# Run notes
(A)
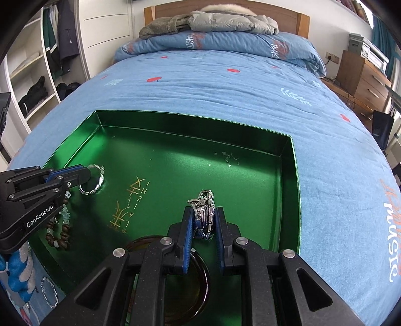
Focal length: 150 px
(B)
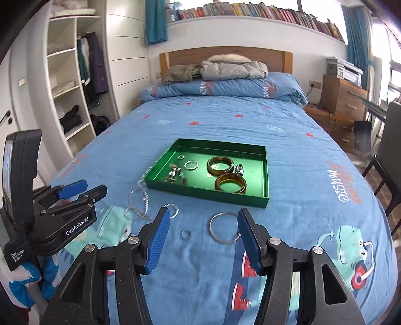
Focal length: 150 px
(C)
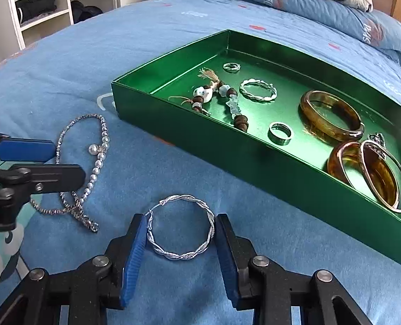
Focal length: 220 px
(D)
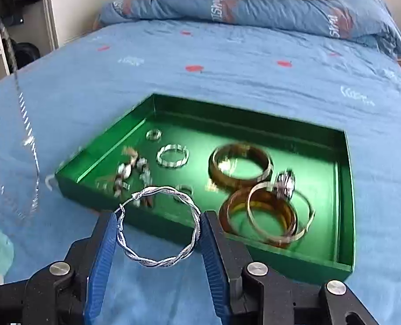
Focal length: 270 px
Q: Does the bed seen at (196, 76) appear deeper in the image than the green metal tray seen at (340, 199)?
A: yes
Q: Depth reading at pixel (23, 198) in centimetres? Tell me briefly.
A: About 26.9 centimeters from the camera.
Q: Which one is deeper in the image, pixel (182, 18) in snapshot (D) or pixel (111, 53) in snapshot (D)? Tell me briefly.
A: It's pixel (182, 18) in snapshot (D).
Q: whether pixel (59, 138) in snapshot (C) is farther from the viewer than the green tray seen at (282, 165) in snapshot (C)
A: yes
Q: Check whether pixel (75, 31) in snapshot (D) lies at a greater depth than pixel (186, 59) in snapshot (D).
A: yes
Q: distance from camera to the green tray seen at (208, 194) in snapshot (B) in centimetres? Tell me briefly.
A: I'd say 33.2 centimeters.
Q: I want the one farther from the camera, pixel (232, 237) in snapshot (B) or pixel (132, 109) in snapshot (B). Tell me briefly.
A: Pixel (132, 109) in snapshot (B) lies farther out.
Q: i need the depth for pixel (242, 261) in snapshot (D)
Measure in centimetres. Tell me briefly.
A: Roughly 8.6 centimeters.
